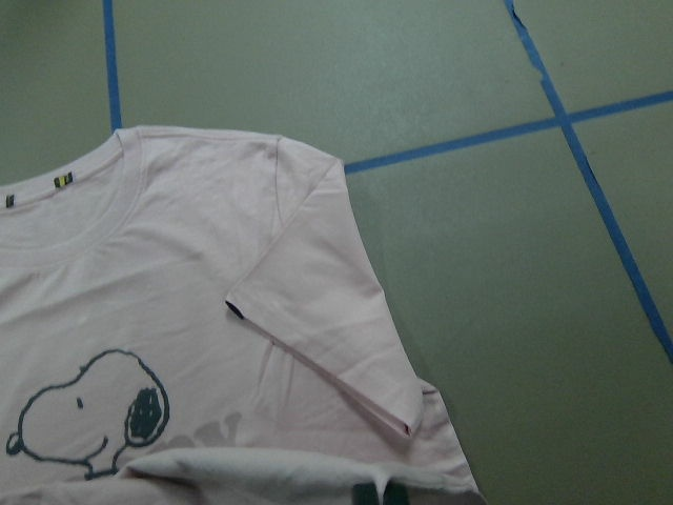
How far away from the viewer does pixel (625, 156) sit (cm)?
41.3 cm
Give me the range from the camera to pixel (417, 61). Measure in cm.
46.1 cm
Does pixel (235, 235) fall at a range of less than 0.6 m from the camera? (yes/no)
yes
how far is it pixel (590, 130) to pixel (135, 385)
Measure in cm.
42.9 cm
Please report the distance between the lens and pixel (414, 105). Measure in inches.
17.5 in
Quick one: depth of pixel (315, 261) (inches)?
15.5 in
